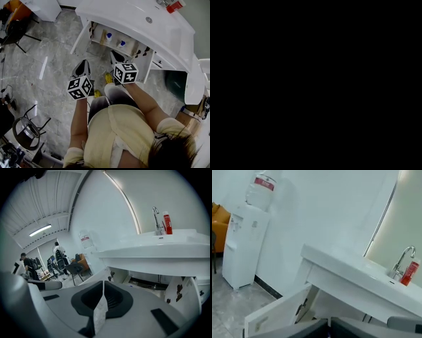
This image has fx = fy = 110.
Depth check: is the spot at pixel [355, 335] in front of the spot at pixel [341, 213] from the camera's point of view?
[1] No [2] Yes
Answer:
2
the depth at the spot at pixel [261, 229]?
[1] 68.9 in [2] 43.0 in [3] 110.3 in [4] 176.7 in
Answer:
2
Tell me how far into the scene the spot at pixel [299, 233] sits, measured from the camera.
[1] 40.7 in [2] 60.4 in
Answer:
1
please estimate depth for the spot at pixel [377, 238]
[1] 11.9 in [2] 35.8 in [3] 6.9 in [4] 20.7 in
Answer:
2
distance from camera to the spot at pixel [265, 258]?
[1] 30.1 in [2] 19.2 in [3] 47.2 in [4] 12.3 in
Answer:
3
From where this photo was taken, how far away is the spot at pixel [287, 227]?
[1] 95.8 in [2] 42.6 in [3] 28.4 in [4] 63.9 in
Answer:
2
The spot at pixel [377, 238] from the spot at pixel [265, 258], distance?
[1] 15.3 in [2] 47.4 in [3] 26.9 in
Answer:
2
